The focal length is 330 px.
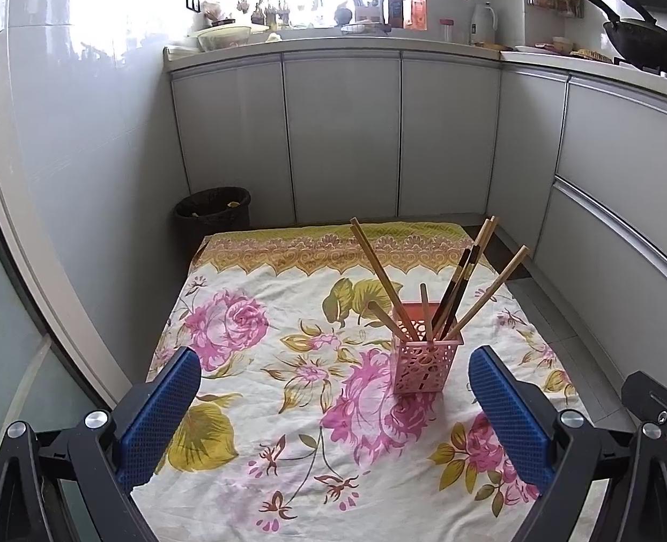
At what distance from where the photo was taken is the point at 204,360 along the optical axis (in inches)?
18.04

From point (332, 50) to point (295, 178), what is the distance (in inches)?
18.98

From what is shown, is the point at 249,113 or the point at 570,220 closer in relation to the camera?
the point at 570,220

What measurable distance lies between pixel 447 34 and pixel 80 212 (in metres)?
1.68

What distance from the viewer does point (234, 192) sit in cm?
109.4

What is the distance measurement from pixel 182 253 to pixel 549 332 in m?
1.24

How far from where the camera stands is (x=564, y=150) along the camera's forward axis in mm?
746

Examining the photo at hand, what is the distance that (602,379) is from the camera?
0.67m

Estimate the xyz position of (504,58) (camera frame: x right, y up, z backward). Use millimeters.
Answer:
(617, 761, -895)

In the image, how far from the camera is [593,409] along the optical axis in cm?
60.7

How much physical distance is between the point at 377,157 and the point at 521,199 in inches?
21.75

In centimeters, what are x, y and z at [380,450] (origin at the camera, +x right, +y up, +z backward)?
(5.3, -20.7, -34.0)

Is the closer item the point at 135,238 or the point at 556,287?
the point at 135,238

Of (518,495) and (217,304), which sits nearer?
(518,495)

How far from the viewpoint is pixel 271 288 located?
590 mm

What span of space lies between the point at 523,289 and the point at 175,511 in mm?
1159

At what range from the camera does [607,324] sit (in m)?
0.65

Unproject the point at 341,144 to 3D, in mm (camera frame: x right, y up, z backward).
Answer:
(27, 446, -1112)

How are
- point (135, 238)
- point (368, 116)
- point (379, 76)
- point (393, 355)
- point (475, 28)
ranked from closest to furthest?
point (393, 355), point (135, 238), point (379, 76), point (368, 116), point (475, 28)

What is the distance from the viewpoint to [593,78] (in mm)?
540

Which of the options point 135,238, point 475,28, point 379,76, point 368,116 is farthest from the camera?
point 475,28

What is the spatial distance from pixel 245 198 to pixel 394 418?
798 mm

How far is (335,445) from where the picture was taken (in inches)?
13.83
